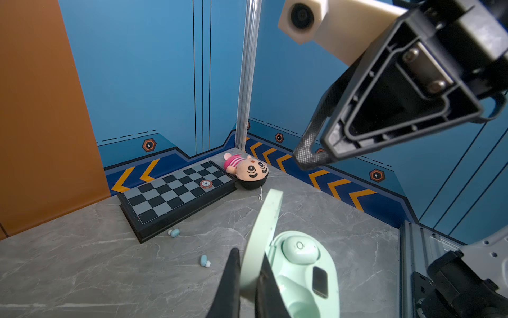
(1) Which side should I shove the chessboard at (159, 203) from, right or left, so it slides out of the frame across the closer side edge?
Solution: right
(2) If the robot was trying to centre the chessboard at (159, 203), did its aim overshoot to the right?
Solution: yes
